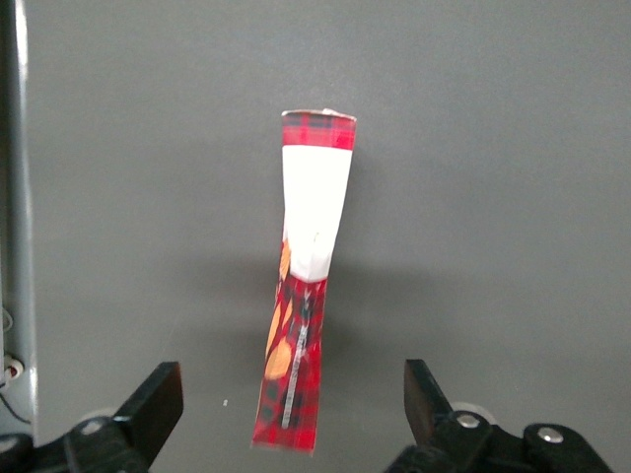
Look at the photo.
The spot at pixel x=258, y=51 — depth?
About 29.7 cm
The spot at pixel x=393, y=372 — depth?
About 34.3 cm
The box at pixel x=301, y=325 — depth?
About 22.9 cm
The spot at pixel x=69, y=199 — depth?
About 32.0 cm
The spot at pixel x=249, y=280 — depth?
About 33.0 cm
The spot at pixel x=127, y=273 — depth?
About 33.1 cm
